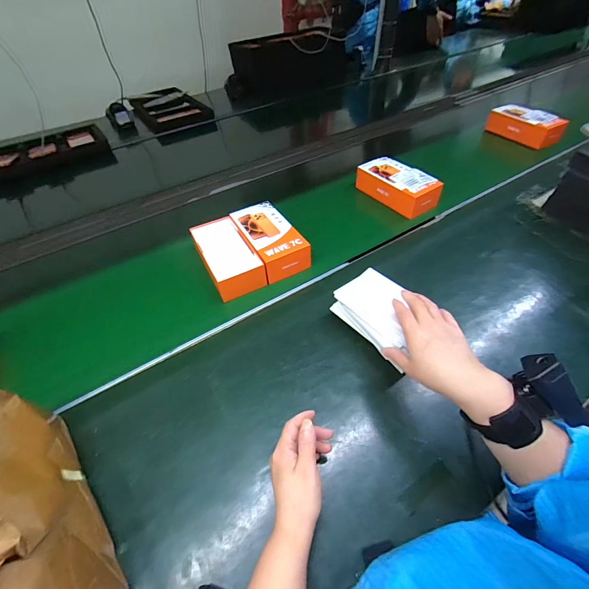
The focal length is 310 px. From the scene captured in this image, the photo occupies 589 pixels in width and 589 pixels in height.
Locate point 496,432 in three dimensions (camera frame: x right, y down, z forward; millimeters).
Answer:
(194, 132, 298)

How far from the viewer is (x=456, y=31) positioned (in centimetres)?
198.6

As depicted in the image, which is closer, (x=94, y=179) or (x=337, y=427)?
(x=337, y=427)

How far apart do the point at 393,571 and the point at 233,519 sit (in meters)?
0.198

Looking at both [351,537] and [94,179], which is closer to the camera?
[351,537]

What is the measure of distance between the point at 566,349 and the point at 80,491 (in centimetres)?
69.9

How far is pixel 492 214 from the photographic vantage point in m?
0.678

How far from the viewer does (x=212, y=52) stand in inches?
51.41

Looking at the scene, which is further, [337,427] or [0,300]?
[0,300]

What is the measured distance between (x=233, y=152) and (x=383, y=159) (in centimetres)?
96.1

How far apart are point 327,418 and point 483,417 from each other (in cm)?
19.3

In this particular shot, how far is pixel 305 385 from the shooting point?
17.99 inches

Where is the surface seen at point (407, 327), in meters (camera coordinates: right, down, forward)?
(0.131, 0.038, 0.360)

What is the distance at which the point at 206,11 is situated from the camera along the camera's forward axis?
120.7 cm

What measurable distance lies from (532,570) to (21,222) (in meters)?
1.312

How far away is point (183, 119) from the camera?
1147mm

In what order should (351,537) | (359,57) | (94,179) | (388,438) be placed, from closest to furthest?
(351,537), (388,438), (94,179), (359,57)

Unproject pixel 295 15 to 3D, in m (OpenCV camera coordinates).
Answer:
(0.004, -1.905, 2.122)

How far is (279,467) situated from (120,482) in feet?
0.704

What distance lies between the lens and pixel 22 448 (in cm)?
32.8

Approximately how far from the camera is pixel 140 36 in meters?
1.217

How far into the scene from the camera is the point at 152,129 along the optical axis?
1147mm

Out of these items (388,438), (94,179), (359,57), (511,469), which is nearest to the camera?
(511,469)
